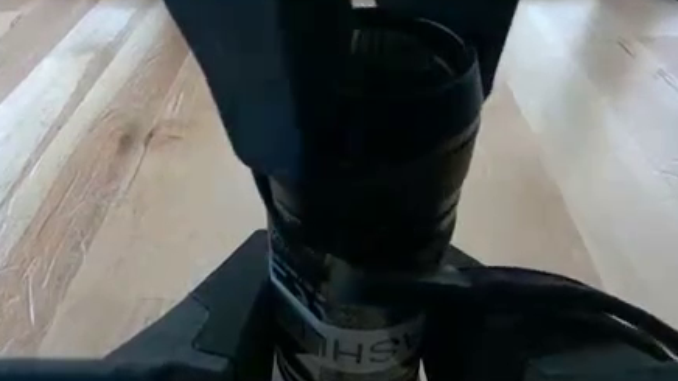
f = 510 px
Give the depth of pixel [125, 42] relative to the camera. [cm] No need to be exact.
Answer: 29
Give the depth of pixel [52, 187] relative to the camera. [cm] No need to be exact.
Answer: 20
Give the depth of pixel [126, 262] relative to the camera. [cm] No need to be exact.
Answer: 18
